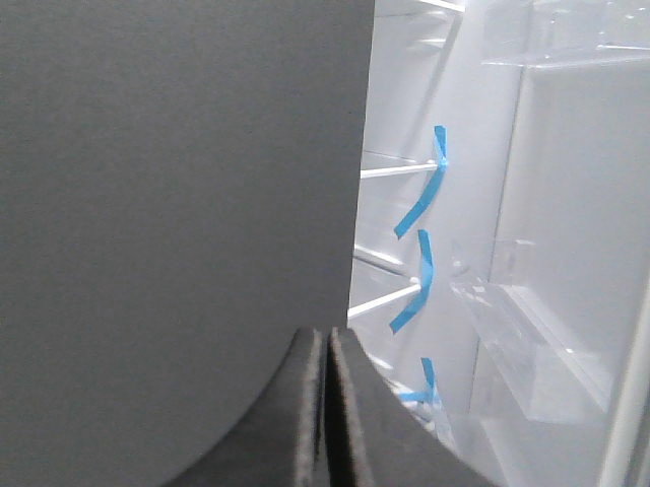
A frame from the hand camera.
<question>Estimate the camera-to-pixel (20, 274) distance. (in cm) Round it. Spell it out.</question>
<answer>twenty-nine centimetres</answer>
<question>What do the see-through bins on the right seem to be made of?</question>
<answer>They seem to be made of clear plastic.</answer>
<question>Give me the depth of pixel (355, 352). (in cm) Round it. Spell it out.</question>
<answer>ten centimetres</answer>
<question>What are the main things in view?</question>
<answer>Dark grey panel, white interior, shelves, blue tape, clear bins</answer>
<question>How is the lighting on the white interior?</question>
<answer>Bright and fairly even</answer>
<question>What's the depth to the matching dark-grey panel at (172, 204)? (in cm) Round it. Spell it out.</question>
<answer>thirty-four centimetres</answer>
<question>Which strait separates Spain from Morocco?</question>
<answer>The Strait of Gibraltar separates Spain from Morocco.</answer>
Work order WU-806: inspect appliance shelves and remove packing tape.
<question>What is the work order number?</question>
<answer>WU-806</answer>
